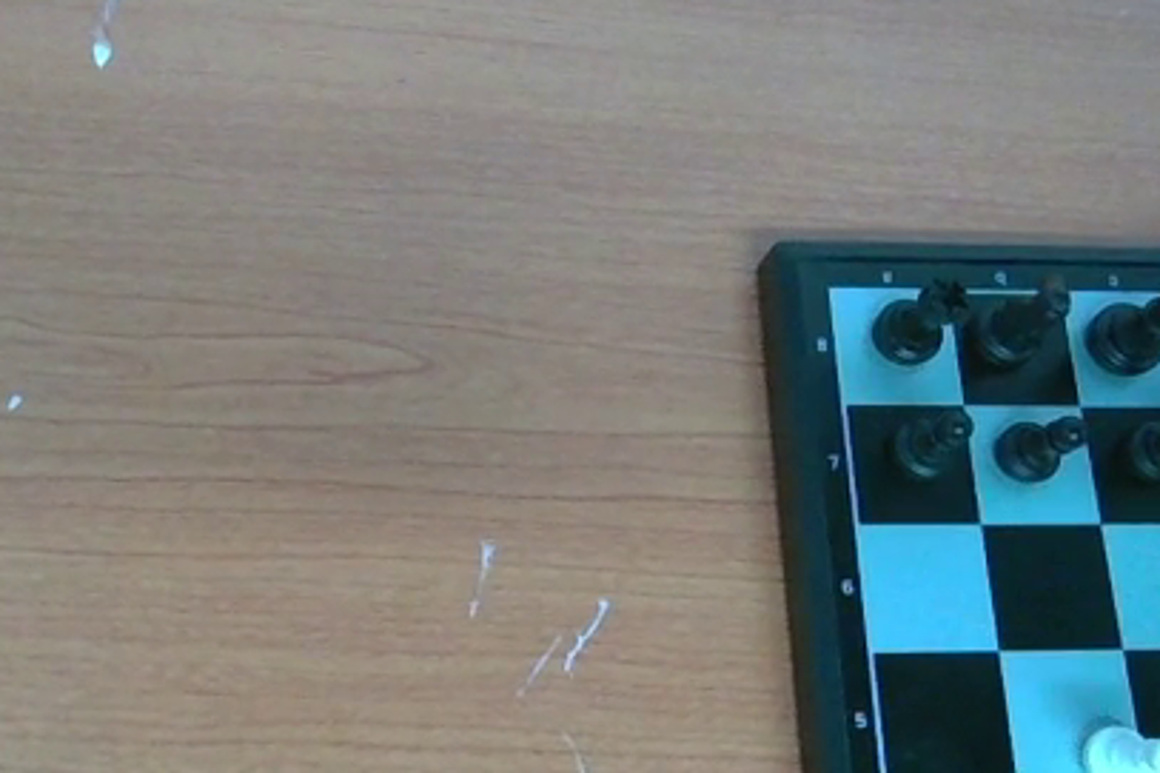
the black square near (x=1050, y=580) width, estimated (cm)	3.0
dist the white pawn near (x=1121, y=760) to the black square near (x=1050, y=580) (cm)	4.5
